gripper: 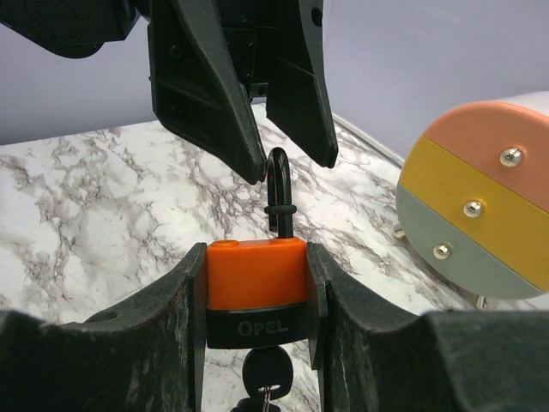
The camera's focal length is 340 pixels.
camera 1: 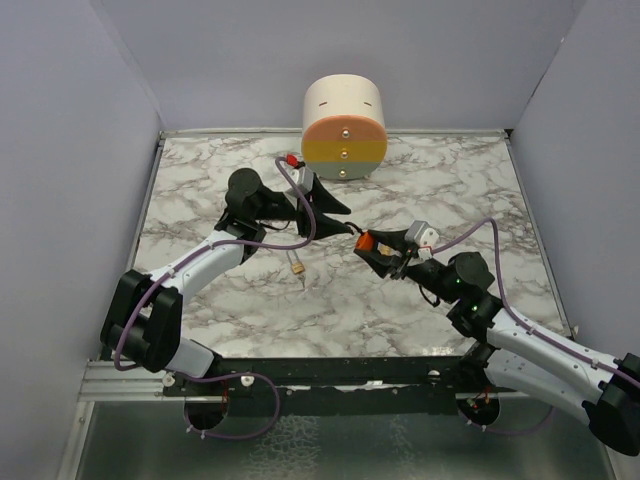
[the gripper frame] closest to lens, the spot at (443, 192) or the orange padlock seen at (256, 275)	the orange padlock seen at (256, 275)
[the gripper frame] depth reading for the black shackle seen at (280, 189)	15 cm
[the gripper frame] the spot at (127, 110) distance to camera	70 cm
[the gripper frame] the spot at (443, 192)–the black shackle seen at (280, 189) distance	36 cm
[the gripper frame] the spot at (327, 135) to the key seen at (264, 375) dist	11 cm
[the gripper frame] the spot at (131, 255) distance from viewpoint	44 cm
